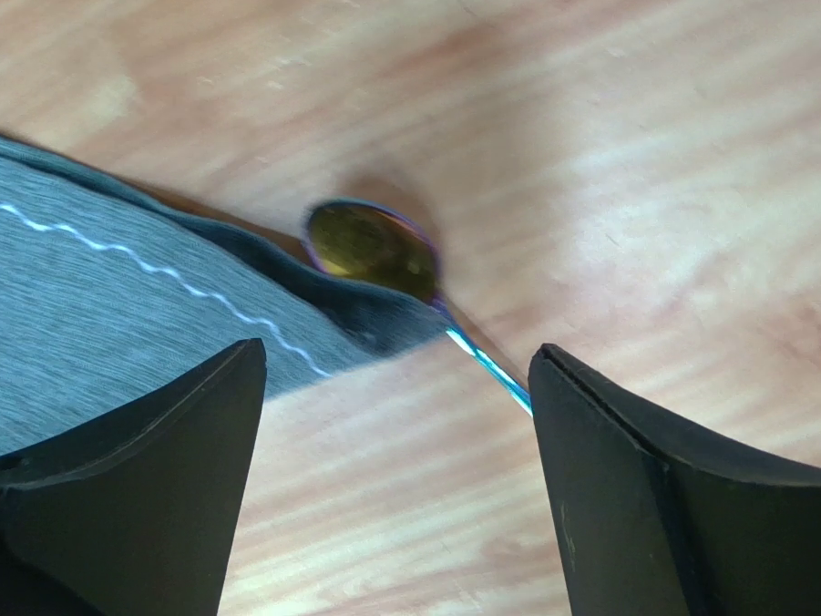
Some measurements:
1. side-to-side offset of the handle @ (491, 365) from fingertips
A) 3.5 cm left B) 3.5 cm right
B) 3.5 cm right
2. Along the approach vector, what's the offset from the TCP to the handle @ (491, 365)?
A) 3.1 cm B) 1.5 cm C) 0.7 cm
A) 3.1 cm
